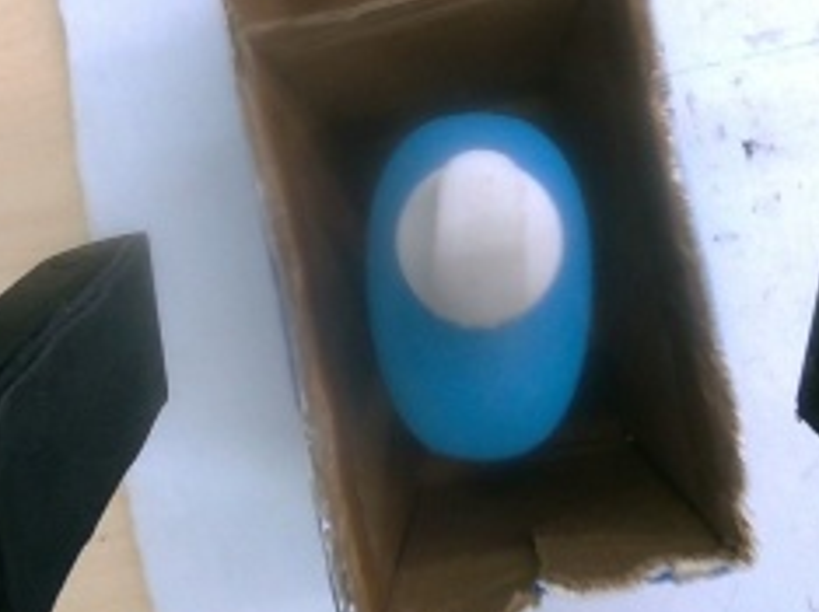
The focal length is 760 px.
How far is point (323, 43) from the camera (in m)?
0.197
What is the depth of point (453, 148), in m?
0.171
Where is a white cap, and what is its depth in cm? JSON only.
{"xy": [481, 236], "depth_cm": 14.5}
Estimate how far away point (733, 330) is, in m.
0.329
